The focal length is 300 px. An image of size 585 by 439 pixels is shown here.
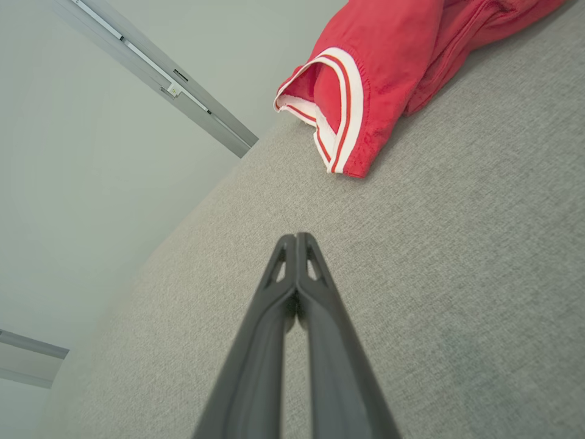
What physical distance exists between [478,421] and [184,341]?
24.2cm

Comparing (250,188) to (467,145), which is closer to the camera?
(467,145)

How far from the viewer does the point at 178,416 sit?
0.242 metres

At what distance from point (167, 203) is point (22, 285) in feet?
1.743

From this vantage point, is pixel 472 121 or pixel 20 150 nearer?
pixel 472 121

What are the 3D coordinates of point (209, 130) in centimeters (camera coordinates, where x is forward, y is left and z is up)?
(74.6, 20.9, 22.3)

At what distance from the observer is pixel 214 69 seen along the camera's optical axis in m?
0.676

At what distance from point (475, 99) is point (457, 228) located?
9.8 cm

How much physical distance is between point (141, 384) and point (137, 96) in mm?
616

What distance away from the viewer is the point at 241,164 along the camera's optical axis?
44.7cm

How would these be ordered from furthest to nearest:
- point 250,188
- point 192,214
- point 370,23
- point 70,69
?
point 70,69, point 192,214, point 250,188, point 370,23

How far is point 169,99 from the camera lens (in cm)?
69.0

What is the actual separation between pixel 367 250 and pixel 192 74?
2.136ft

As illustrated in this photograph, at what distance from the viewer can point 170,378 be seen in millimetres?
272

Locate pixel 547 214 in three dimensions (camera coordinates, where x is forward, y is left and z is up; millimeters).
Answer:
(145, -123, 2)

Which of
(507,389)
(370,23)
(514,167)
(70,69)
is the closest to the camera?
(507,389)

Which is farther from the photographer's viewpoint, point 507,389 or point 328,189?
point 328,189

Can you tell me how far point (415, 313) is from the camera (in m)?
0.163

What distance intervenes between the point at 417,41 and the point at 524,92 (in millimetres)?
74

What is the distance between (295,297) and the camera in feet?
0.262

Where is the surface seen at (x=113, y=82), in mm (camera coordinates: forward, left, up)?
(645, 396, 303)

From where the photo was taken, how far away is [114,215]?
813 millimetres

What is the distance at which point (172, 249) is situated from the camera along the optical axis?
445mm
